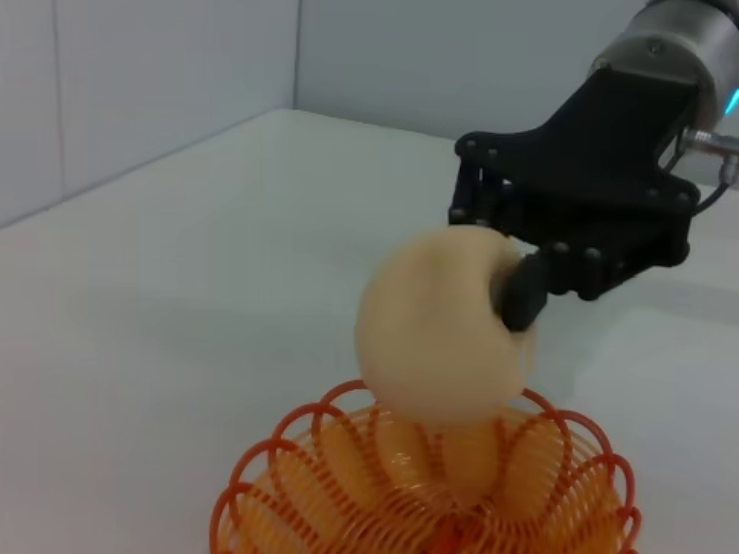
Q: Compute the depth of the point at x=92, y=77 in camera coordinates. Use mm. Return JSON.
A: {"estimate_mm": 669}
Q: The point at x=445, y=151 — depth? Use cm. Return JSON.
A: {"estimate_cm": 91.1}
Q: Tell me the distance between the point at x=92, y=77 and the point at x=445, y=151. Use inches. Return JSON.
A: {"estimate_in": 14.3}
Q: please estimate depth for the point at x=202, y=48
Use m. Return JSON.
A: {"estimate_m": 0.796}
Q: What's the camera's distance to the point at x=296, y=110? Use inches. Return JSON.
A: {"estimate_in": 39.0}
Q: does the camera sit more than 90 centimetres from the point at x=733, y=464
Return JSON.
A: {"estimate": false}
